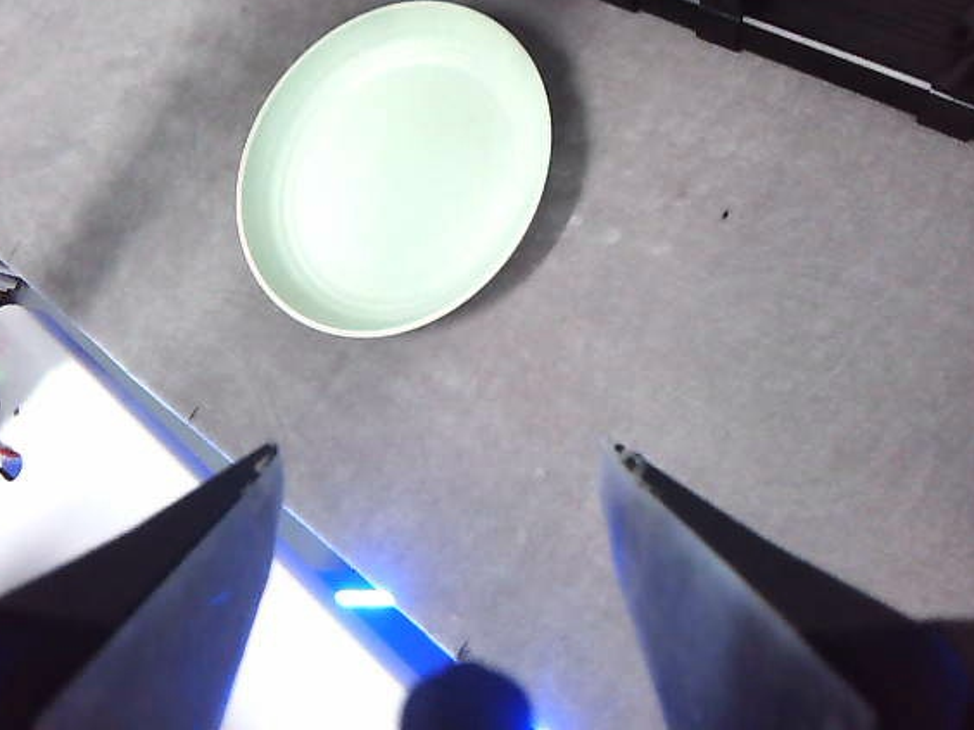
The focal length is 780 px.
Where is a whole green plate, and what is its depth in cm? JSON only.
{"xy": [394, 168], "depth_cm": 46.3}
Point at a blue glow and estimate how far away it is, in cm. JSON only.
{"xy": [351, 599], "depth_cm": 41.4}
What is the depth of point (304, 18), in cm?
52.0
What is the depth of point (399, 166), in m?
0.461
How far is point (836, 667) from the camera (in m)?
0.071
